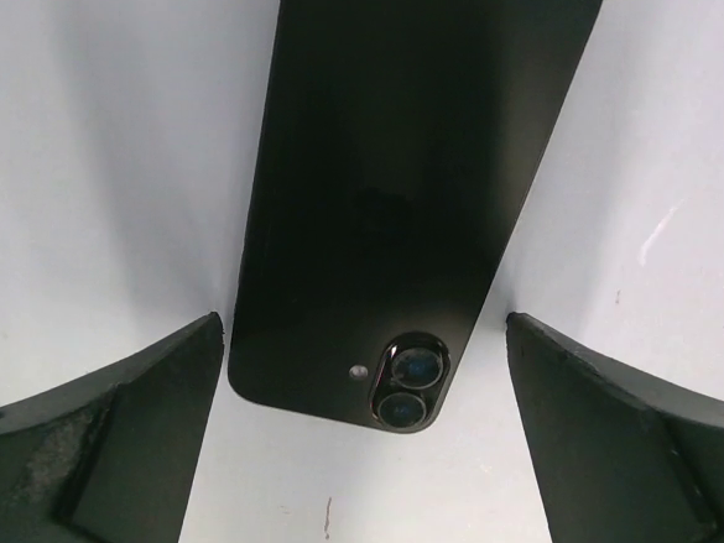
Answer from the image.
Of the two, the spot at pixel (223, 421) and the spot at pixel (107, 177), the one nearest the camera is the spot at pixel (107, 177).
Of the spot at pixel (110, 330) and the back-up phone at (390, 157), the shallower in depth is the back-up phone at (390, 157).
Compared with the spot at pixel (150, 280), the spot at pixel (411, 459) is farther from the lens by 1.0in.
